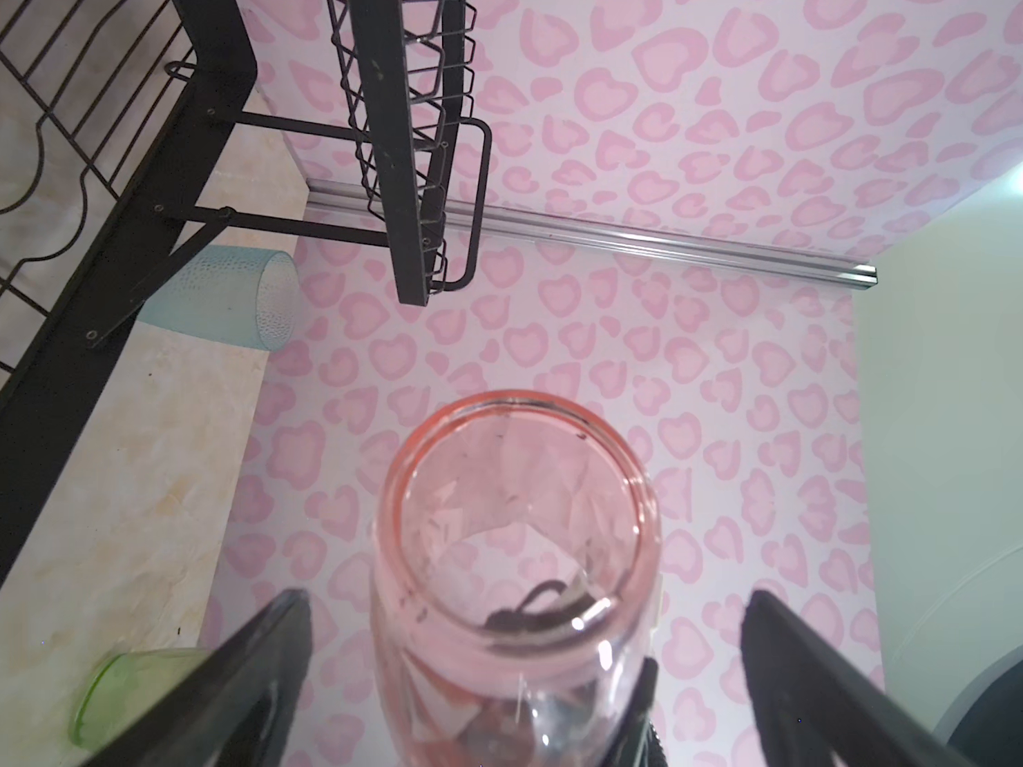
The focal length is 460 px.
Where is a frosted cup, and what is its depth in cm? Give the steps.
Pixel: (220, 305)
Opposite edges: (214, 341), (231, 246)
Size in the image = √((231 − 214)² + (341 − 246)²) = 97 px
Physical size ≈ 7.2 cm
Depth = focal length × physical size / size in the image = 460 × 7.2 / 97 = 34.1 cm
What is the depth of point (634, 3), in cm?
44.2
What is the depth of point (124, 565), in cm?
40.5
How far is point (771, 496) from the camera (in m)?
0.73
